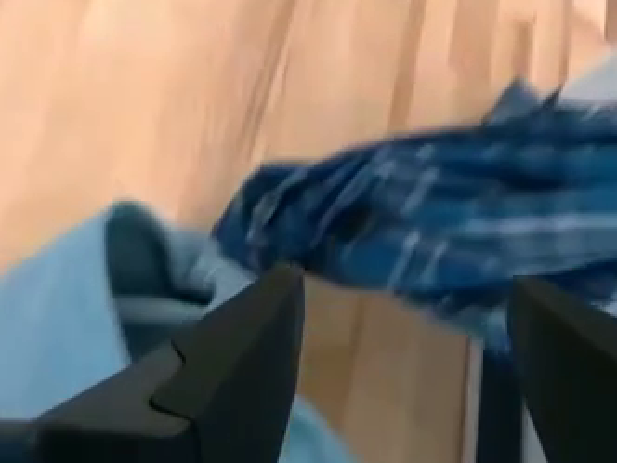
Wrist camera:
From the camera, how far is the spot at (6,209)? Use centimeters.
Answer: about 34.8 centimeters
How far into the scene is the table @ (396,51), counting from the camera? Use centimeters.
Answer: about 47.4 centimeters
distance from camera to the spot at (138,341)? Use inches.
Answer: about 13.0 inches
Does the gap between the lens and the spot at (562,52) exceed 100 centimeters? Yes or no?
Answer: no
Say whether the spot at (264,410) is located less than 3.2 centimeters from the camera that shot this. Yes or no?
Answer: no
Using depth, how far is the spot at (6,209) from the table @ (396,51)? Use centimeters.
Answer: about 30.1 centimeters
